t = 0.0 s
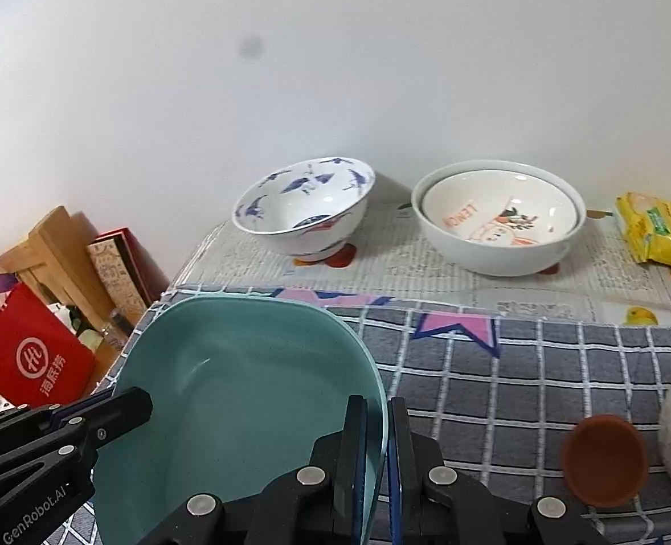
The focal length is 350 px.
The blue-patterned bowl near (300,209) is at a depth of 49.8 centimeters.
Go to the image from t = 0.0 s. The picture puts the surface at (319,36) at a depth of 38.2 centimeters.
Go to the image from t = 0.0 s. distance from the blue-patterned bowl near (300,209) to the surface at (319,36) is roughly 24.6 centimeters
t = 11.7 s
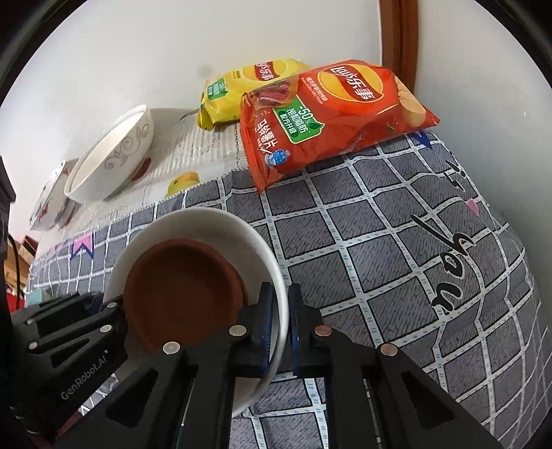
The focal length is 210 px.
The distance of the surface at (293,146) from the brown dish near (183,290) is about 12.6 centimeters.
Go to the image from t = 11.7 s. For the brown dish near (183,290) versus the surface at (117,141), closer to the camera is the brown dish near (183,290).
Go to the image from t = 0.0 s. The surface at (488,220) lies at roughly 40.5 centimeters from the camera.
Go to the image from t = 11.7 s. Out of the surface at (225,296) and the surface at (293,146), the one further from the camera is the surface at (293,146).
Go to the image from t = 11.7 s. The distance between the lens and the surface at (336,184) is 17.7 centimeters.
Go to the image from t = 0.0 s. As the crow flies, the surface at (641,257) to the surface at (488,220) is 19.9 centimeters.
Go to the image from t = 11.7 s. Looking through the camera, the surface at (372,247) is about 13.8 centimeters away.
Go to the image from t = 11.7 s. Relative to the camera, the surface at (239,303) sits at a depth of 10.3 centimeters.
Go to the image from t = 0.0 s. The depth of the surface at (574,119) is 34.4 centimeters.
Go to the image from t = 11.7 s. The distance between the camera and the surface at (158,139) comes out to 29.6 centimeters.
